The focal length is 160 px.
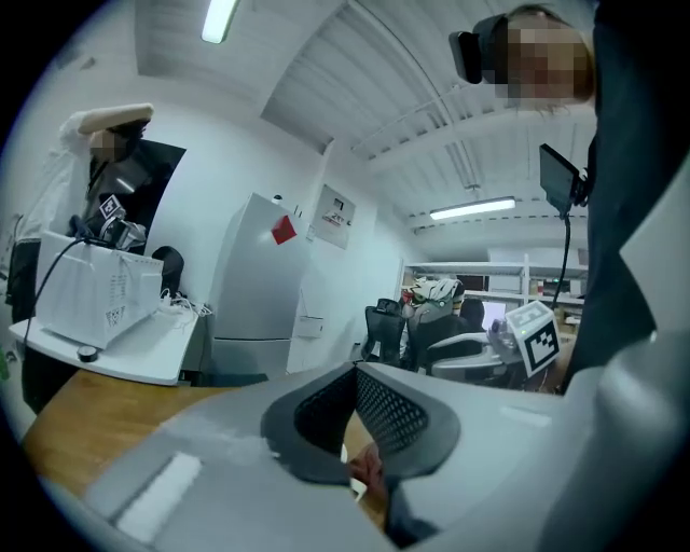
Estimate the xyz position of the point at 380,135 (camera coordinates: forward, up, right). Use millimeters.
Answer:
(1511, 1683, 367)

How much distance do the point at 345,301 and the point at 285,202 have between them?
49.58 inches

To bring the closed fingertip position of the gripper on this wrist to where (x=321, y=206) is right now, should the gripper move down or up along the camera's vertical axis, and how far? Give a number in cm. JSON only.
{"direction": "up", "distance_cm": 80.8}

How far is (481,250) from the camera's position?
279.7 centimetres

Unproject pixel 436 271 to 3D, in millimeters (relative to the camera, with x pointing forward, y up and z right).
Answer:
(2586, 142, 1498)

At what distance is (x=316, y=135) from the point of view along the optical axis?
161.5 cm

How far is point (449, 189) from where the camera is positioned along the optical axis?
2.00m

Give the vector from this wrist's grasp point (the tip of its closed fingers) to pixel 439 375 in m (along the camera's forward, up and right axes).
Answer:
(0.087, -0.086, 0.123)

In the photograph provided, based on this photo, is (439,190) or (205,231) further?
(439,190)

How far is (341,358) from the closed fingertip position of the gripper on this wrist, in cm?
194.3

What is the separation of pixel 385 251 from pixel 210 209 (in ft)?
7.43

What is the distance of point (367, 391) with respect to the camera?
0.303 feet

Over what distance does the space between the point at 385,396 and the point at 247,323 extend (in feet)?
3.35

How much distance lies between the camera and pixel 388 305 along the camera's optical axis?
173.0 centimetres

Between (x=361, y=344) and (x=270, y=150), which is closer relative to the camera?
(x=270, y=150)

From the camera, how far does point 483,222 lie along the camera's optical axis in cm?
242.0

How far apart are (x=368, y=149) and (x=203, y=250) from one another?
215.6cm

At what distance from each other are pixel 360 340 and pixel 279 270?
151.7 cm

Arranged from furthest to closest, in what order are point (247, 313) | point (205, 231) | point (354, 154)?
point (354, 154)
point (205, 231)
point (247, 313)

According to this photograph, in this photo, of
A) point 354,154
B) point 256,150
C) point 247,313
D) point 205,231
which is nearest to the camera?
point 247,313

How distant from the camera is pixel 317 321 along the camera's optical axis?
1.61 m

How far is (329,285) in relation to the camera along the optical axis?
1.70 m

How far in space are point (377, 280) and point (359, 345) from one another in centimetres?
95.5

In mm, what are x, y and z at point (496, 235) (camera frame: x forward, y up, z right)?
(2259, 785, 2639)

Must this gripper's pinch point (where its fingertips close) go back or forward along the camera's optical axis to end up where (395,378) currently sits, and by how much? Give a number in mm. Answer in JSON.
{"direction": "back", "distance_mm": 27}

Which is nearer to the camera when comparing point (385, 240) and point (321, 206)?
point (321, 206)

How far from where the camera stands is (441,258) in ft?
11.80
